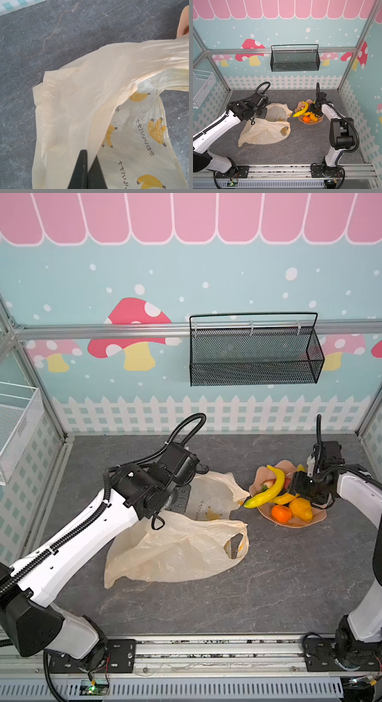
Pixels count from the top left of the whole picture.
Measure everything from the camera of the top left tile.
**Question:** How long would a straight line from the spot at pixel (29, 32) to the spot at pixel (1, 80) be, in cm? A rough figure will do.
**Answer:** Looks like 18 cm.

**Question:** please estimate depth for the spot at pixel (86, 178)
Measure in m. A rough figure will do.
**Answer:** Close to 0.07 m.

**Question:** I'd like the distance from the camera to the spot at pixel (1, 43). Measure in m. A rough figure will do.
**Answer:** 0.38 m, roughly.

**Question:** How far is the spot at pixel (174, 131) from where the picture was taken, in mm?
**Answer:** 327 mm from the camera.

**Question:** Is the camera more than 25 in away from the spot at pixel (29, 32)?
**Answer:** no

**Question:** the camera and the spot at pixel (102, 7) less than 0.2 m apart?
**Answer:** no

